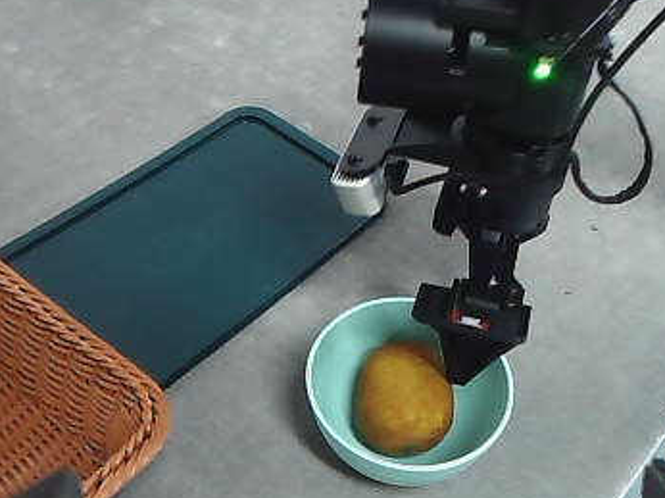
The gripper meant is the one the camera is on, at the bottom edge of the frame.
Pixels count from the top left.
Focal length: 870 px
**Question:** Is the dull-orange fruit at pixel x=404, y=400 left or right of the gripper, and by how much?
**Answer:** 21 millimeters right.

**Question:** my fingertips and the teal-green bowl at pixel x=335, y=416: how far apart?
**Answer:** 408 millimeters.

**Question:** How far in front of the end effector tip, along its axis, is the dull-orange fruit at pixel x=404, y=400?
**Answer:** 344 millimeters.

